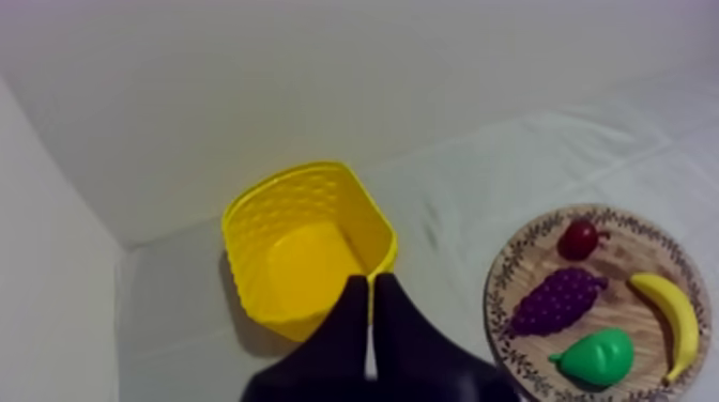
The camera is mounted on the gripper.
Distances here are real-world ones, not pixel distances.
1. need distance point x=494, y=101 to point x=31, y=282
79.5 centimetres
2. Which object, point x=31, y=282 or point x=645, y=116, has more distance to the camera?
Point x=645, y=116
3. Say which is nearer to the lens: point x=265, y=244 or point x=469, y=284.
Point x=469, y=284
4. Check whether the distance from the camera to point x=239, y=271 is below 100 centimetres. (Y/N)
Y
5. Judging from the image, how far is point x=645, y=116 from point x=27, y=201?
109.9 centimetres
6. camera to point x=494, y=101 distance pls
71.3 centimetres
